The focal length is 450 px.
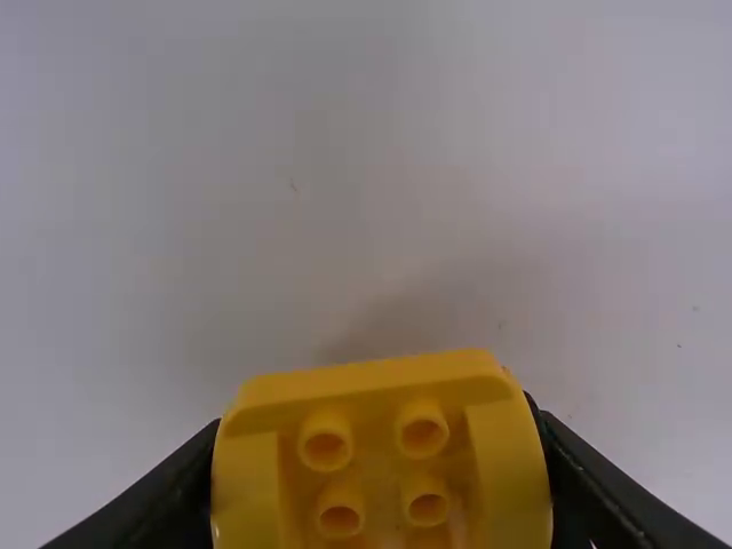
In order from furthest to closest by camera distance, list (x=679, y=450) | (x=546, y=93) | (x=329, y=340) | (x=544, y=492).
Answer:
(x=679, y=450) → (x=329, y=340) → (x=546, y=93) → (x=544, y=492)

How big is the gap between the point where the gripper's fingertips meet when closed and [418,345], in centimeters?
3.1

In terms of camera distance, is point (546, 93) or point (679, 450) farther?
point (679, 450)

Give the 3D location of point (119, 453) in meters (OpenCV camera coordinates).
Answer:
(-0.072, 0.049, 0.125)

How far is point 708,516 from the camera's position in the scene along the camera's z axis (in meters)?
0.164

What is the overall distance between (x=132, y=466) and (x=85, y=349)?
41mm

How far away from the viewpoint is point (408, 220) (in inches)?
4.05

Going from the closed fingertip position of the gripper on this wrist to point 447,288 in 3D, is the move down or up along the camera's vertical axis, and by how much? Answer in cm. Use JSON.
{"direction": "up", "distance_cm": 3.2}

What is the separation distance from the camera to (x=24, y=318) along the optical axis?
0.342ft

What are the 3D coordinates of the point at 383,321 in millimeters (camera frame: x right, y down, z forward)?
(2, 11, 114)

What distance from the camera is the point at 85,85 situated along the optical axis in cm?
8.5

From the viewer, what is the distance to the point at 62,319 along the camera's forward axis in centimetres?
10.5

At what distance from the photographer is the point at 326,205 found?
100 millimetres

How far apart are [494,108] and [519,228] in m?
0.029

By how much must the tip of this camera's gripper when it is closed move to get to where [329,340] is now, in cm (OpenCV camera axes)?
(-1.2, -1.9, 2.0)

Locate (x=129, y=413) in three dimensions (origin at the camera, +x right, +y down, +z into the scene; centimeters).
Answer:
(-6.6, 3.6, 11.9)

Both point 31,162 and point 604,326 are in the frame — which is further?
point 604,326

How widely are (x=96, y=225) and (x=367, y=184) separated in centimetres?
6.0

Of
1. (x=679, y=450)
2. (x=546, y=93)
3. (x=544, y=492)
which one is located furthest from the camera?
(x=679, y=450)

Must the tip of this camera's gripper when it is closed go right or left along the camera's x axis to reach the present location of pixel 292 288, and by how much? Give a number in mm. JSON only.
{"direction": "left", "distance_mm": 21}

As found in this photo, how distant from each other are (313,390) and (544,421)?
42 millimetres

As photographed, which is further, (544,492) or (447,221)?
(447,221)

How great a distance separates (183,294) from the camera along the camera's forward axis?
0.346 feet

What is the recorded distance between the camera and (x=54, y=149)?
0.292 ft

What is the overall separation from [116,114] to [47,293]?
46 mm

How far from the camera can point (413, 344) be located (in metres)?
0.118

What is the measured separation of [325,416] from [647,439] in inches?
4.87
